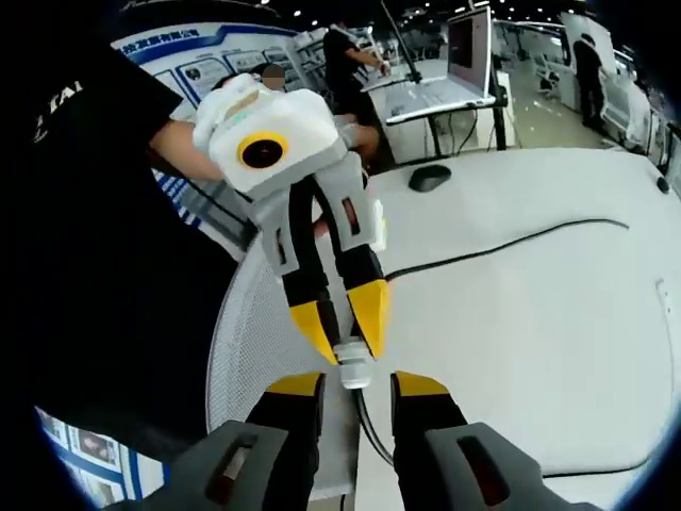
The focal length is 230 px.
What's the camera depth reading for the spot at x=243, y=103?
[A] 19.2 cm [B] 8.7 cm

B

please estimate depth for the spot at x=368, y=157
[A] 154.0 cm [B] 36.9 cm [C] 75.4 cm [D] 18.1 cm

A

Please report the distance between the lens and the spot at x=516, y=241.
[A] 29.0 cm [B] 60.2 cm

A

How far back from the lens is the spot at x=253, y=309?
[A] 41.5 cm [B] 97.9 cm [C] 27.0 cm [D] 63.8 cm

C

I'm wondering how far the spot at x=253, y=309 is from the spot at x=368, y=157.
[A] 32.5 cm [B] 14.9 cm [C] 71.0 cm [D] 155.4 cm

D

